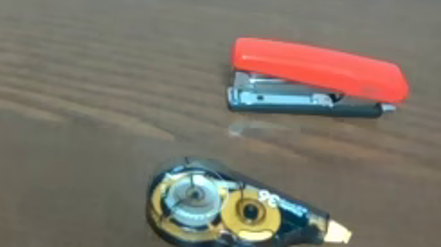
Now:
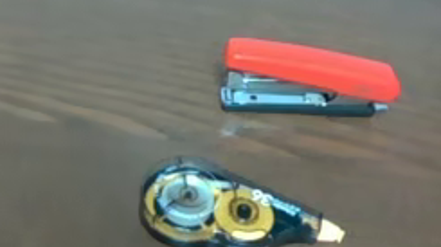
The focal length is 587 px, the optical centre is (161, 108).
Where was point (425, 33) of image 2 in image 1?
[432, 34]
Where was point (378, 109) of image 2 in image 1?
[386, 109]
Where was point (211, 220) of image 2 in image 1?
[218, 221]
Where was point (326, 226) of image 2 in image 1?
[333, 227]
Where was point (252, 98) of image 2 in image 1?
[259, 98]
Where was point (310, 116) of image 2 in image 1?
[317, 116]
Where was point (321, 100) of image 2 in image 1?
[328, 100]
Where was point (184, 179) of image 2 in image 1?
[191, 179]
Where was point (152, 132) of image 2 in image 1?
[158, 132]
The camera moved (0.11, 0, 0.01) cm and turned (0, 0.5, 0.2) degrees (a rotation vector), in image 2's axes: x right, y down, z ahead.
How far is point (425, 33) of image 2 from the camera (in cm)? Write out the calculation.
Match in image 1: (432, 34)
Lens distortion: small
Without the rotation = (432, 34) rotated by (0, -0.5, -0.2) degrees = (426, 33)
Shift in x = 426 - 425 = 1 px, too small to triangulate
Depth ≈ 42.3 cm
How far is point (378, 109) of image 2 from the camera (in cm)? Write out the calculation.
Match in image 1: (386, 109)
Lens distortion: small
Without the rotation = (386, 109) rotated by (0, -0.5, -0.2) degrees = (380, 108)
Shift in x = 380 - 378 = 2 px, too small to triangulate
Depth ≈ 35.2 cm
